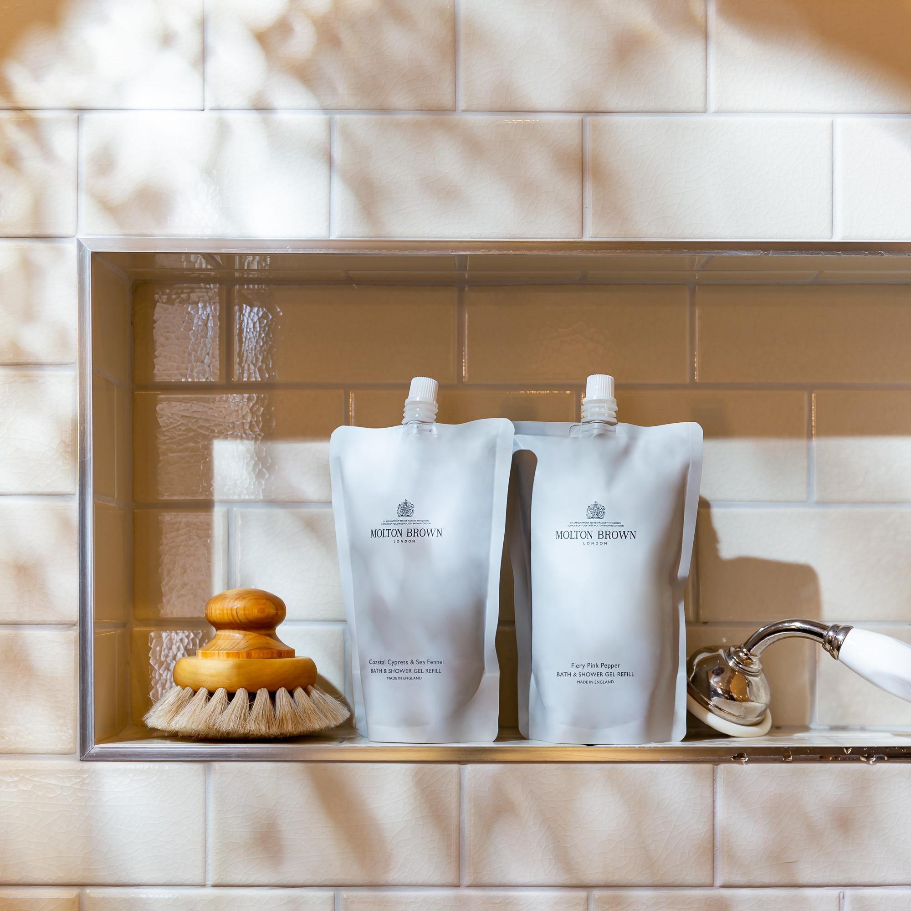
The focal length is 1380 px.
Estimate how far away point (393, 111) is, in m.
0.873
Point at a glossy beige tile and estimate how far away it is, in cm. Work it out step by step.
Location: (205, 174)
Edges: (83, 172), (327, 176)
Size in the image = √((327 − 83)² + (176 − 172)²) = 244 px
Real size ≈ 15.4 cm
Depth = focal length × real size / size in the image = 1380 × 15.4 / 244 = 87.1 cm
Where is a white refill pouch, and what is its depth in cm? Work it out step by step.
Location: (602, 574)
Edges: (599, 740), (605, 377)
Size in the image = √((605 − 599)² + (740 − 377)²) = 363 px
Real size ≈ 23.5 cm
Depth = focal length × real size / size in the image = 1380 × 23.5 / 363 = 89.3 cm
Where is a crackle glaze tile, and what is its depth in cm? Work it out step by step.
Location: (333, 824)
Edges: (213, 824), (457, 824)
Size in the image = 457 − 213 = 244 px
Real size ≈ 15.1 cm
Depth = focal length × real size / size in the image = 1380 × 15.1 / 244 = 85.4 cm
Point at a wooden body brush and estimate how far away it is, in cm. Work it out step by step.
Location: (245, 676)
Edges: (174, 681), (314, 676)
Size in the image = √((314 − 174)² + (681 − 676)²) = 140 px
Real size ≈ 8.8 cm
Depth = focal length × real size / size in the image = 1380 × 8.8 / 140 = 86.7 cm
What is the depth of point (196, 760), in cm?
85.6
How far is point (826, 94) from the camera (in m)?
0.877
